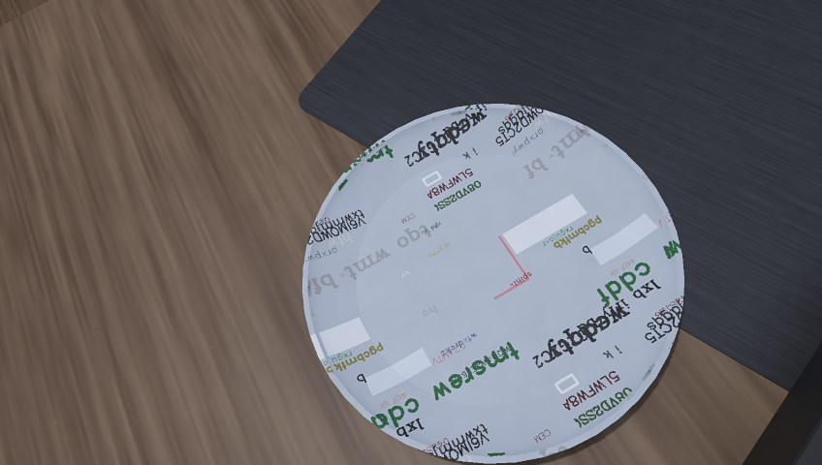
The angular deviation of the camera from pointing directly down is 25 degrees.
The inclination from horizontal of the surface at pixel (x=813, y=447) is 1 degree.
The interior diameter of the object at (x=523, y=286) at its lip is 6.8in.
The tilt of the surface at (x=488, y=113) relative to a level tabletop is 39 degrees.
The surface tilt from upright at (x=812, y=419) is 0 degrees.
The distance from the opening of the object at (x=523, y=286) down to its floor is 0.4in.
